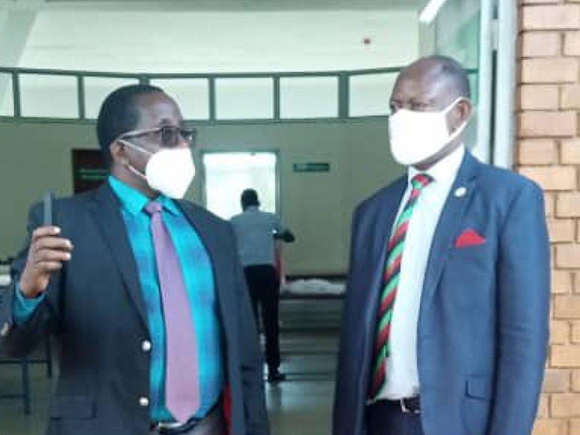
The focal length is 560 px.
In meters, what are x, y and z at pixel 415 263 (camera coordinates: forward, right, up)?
(1.35, 0.30, -0.11)

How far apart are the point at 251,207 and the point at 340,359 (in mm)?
3473

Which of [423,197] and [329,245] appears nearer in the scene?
[423,197]

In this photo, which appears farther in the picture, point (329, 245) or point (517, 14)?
point (329, 245)

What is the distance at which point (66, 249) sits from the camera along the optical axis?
1046mm

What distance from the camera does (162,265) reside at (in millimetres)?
1282

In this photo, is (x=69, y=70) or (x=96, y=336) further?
(x=69, y=70)

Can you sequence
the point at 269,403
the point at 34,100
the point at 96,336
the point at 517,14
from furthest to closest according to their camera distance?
1. the point at 34,100
2. the point at 269,403
3. the point at 517,14
4. the point at 96,336

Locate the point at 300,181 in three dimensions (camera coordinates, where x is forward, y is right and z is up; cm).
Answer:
(739, 14, 47)

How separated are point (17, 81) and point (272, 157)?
10.7 ft

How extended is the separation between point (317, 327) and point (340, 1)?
3.55 m

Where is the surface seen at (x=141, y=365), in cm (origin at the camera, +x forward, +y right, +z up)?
(122, -32, -32)

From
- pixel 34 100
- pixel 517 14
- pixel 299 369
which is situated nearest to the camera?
pixel 517 14

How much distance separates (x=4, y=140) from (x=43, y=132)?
457 millimetres

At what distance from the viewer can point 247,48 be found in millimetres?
7559

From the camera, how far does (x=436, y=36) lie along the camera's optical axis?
259 centimetres

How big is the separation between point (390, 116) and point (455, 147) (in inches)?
6.9

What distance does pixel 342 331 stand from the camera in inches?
59.9

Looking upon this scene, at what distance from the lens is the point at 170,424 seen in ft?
4.18

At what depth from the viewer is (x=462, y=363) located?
1268mm

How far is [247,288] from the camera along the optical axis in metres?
1.53

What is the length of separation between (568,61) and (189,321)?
4.29 feet

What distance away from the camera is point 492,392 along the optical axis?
1.27m
